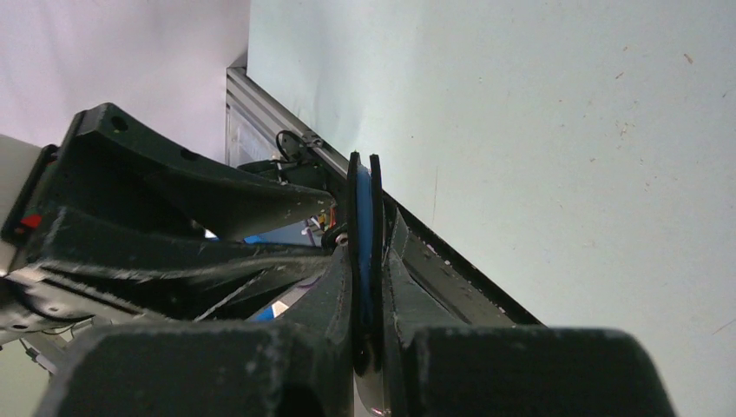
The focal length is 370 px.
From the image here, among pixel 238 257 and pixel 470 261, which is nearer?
pixel 238 257

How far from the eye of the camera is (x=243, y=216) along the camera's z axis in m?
0.211

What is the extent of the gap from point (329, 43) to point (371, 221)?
0.414 metres

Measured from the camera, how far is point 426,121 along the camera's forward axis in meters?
0.397

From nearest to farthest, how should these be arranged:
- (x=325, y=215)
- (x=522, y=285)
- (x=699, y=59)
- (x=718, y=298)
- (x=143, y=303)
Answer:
(x=143, y=303)
(x=699, y=59)
(x=718, y=298)
(x=522, y=285)
(x=325, y=215)

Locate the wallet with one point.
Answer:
(364, 209)

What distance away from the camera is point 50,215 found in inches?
5.23

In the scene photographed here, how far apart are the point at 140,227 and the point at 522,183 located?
0.297 meters

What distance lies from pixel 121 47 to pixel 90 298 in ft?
1.865

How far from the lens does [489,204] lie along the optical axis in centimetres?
36.8

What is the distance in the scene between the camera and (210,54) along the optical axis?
66.2cm

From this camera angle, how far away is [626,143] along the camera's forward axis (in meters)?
0.271

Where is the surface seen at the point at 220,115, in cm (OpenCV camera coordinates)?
(-30.6, -19.2, 75.3)

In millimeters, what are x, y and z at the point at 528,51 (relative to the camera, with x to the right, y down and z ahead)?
(128, -129, 302)

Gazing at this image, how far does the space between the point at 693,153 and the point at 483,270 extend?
0.677ft

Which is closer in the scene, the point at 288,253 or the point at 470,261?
the point at 288,253

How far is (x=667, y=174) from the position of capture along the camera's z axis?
258mm

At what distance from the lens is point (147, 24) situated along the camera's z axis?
0.570m
